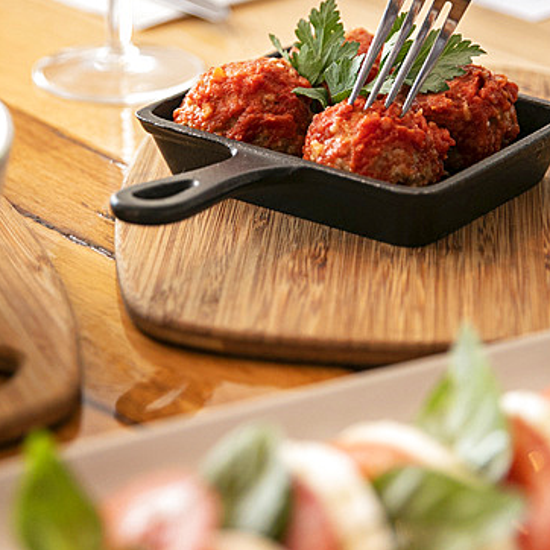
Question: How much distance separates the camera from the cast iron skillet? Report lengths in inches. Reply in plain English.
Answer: Close to 31.3 inches.

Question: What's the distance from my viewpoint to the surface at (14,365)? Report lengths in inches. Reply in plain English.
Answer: I'd say 29.5 inches.

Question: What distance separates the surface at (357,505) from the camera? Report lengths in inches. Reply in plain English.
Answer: Close to 23.9 inches.

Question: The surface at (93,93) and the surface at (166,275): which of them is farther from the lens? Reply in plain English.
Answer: It's the surface at (93,93).

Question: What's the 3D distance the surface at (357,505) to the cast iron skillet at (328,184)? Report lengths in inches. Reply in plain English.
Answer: They're about 8.0 inches apart.

